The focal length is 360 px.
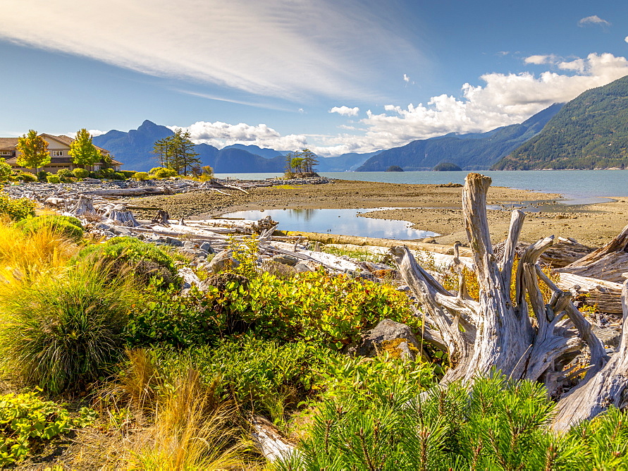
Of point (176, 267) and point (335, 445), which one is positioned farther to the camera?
point (176, 267)

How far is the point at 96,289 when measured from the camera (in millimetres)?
4688

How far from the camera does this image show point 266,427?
3.37 metres

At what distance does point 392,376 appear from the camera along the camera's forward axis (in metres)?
2.82

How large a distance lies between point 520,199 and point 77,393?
146ft

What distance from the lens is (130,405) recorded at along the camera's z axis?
3848 mm

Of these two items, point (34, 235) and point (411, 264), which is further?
point (34, 235)

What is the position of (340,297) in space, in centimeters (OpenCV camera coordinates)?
(39, 92, 529)

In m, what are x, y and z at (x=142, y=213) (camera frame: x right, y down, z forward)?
(-11.78, -1.47, 25.18)

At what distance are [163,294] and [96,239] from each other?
24.5 ft

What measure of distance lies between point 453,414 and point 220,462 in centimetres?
195

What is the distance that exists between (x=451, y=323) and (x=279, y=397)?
6.76 feet

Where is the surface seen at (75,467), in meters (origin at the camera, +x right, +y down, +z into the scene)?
(-2.03, 1.97, 3.12)

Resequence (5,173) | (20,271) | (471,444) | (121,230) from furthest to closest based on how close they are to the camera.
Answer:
(5,173), (121,230), (20,271), (471,444)

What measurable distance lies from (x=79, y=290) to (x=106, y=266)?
3.71 feet

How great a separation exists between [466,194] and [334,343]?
8.11 feet

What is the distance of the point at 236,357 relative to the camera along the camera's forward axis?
4.13 metres

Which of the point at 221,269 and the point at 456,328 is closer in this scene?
the point at 456,328

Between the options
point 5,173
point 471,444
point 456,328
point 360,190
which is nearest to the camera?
point 471,444

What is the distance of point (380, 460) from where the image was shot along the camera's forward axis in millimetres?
1521

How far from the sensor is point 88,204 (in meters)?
19.1

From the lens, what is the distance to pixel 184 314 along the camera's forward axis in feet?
16.2

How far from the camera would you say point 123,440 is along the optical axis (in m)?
3.25
